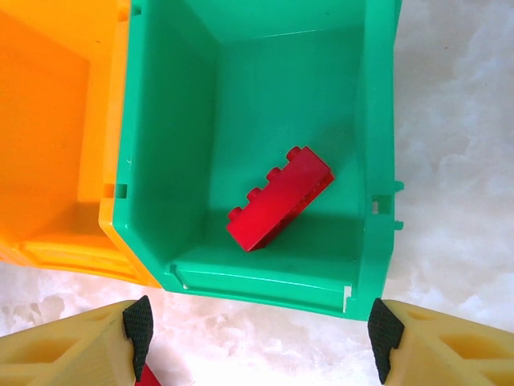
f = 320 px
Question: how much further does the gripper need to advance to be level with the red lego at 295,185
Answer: Approx. 8.5 cm

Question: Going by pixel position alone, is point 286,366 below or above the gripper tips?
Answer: Below

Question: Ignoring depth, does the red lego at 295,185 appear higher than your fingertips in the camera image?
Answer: Yes

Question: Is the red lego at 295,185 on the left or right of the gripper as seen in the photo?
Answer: Right

